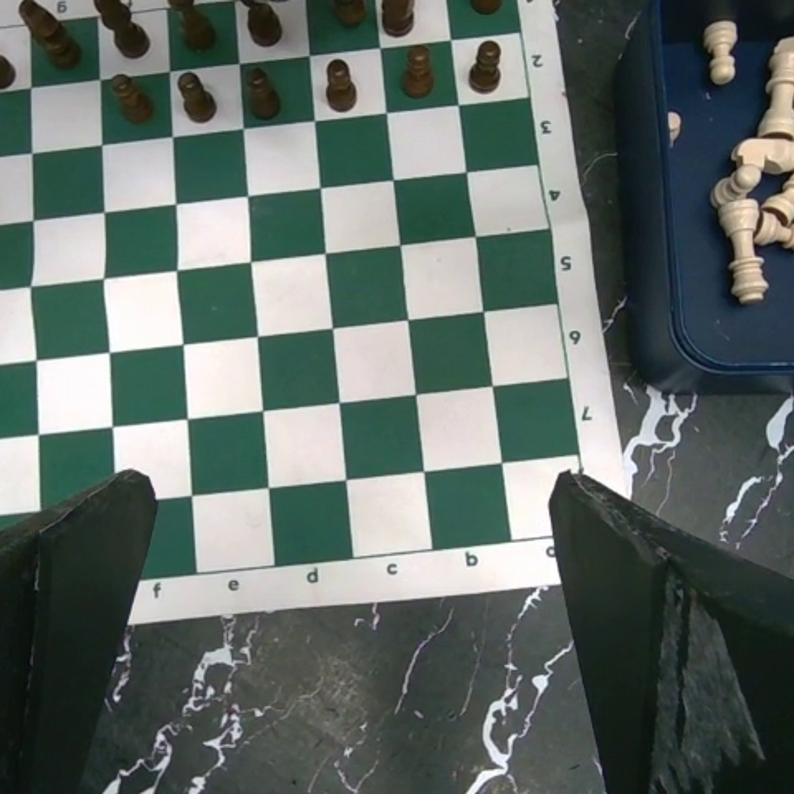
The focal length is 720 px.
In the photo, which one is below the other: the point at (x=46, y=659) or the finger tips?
the point at (x=46, y=659)
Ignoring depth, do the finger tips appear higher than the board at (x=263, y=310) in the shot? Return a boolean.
false
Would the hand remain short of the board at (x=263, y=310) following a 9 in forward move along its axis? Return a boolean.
false
